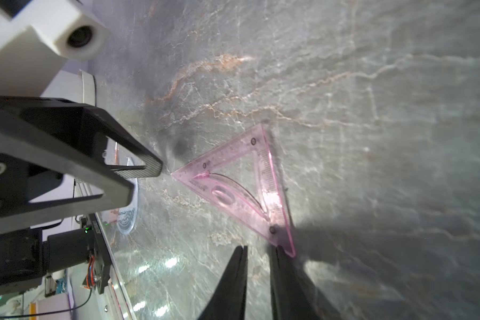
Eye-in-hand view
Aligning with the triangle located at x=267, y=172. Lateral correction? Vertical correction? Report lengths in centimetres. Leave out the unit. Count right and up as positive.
[+0.5, +3.3]
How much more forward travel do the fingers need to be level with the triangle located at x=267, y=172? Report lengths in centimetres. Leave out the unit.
2.8
